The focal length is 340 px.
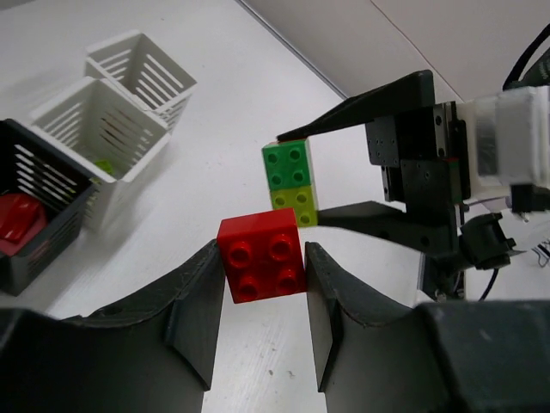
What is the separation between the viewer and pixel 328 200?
55.9 centimetres

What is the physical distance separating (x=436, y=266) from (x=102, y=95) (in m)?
0.61

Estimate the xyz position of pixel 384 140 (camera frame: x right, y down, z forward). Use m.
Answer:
(0.084, -0.055, 0.263)

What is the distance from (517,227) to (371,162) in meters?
0.37

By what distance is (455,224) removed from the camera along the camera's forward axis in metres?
0.21

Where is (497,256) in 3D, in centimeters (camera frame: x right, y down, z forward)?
(35.3, 7.3, 53.6)

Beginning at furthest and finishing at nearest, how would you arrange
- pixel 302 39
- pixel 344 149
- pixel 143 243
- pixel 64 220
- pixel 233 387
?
pixel 302 39 > pixel 344 149 > pixel 143 243 > pixel 64 220 > pixel 233 387

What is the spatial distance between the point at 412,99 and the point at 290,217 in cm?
11.7

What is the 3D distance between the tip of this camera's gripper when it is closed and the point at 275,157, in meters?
0.10

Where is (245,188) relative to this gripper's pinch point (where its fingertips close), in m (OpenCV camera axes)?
(-0.039, -0.049, 0.322)

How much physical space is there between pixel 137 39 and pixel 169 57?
37 millimetres

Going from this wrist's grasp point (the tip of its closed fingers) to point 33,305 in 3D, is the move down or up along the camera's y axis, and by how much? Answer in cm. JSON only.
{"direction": "down", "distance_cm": 6.5}

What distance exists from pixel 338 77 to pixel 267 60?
219 millimetres

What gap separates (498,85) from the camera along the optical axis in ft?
2.26

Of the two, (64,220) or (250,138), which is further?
(250,138)

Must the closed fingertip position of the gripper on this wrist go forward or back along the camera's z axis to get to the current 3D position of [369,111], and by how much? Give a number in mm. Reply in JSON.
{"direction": "forward", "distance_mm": 76}

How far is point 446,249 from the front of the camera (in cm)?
21.3

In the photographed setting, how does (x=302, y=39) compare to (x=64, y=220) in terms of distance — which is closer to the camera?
(x=64, y=220)

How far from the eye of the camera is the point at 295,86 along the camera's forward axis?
0.65 metres

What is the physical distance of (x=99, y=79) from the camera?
0.964 ft

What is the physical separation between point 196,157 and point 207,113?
8.5 centimetres

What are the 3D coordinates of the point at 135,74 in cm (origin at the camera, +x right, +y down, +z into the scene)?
(-16.4, -15.8, 38.5)

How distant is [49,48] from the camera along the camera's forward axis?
1.309 ft

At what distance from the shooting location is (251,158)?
50.2 centimetres

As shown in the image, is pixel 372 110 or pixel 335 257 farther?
pixel 335 257

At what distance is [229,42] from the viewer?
1.956 feet

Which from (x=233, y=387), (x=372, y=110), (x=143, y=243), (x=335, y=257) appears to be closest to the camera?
(x=233, y=387)
